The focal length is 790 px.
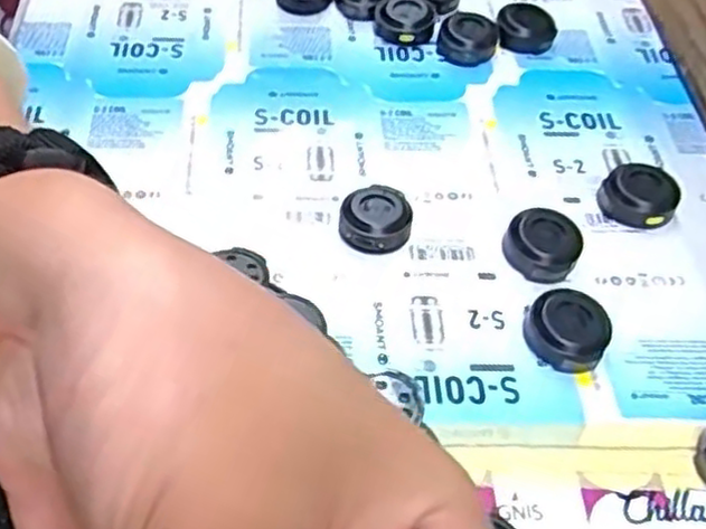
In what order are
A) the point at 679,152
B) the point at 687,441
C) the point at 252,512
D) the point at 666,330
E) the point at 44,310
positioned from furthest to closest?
the point at 679,152 > the point at 666,330 > the point at 687,441 > the point at 44,310 > the point at 252,512

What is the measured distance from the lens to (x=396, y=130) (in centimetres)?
37.3

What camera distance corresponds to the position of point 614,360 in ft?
0.984

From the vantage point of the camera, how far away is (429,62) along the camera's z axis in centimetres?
40.6

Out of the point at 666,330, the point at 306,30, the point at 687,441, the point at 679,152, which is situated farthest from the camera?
the point at 306,30

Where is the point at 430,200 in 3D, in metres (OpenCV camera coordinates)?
(0.033, -0.028, 0.350)

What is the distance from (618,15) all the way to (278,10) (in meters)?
0.185

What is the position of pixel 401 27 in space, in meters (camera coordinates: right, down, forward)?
(0.024, -0.122, 0.408)

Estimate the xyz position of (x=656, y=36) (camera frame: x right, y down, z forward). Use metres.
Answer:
(0.159, -0.121, 0.432)

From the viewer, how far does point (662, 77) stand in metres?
0.409

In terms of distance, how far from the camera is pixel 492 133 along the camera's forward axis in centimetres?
37.6

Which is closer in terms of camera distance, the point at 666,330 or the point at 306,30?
the point at 666,330

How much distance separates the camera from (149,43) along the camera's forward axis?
398 millimetres

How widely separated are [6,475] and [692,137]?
0.351 meters

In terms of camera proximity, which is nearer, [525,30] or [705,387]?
[705,387]

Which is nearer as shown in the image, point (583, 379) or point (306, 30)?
point (583, 379)

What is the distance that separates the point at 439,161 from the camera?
36.0cm

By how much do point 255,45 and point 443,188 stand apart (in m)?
0.132

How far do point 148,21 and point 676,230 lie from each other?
278mm

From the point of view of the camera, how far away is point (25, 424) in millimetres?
118

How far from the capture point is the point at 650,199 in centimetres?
34.0

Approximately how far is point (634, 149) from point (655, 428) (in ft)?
0.483
